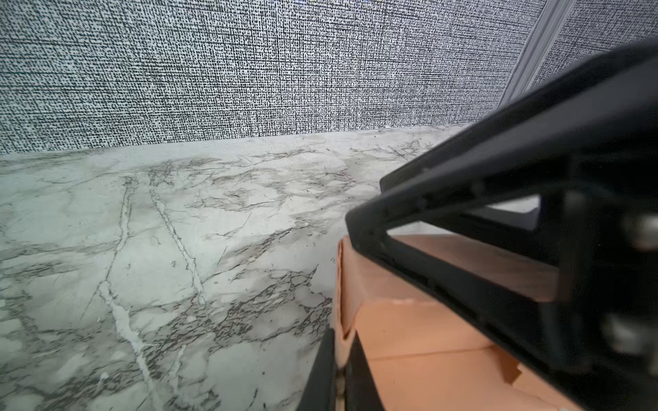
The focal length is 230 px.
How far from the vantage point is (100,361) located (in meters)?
0.144

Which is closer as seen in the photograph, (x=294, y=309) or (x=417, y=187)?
(x=417, y=187)

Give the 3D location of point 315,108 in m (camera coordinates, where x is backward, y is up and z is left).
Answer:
(-0.449, 0.188, 0.045)

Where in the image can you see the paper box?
[427, 338]

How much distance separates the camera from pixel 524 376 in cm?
15.1

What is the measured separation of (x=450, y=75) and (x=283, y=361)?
61.1 centimetres

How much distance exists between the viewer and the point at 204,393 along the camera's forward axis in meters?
0.138

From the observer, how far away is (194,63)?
1.137 feet

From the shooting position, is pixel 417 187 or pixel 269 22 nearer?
pixel 417 187

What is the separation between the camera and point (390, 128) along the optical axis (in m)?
0.484

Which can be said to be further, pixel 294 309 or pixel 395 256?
pixel 294 309

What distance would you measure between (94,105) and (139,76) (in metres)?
0.075

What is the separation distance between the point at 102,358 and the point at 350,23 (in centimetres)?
49.4

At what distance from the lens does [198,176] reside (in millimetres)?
297

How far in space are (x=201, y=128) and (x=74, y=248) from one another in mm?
252

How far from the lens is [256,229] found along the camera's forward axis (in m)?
0.239

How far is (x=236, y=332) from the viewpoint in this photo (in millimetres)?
165

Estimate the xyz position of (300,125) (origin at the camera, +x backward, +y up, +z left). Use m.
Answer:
(-0.454, 0.157, 0.076)
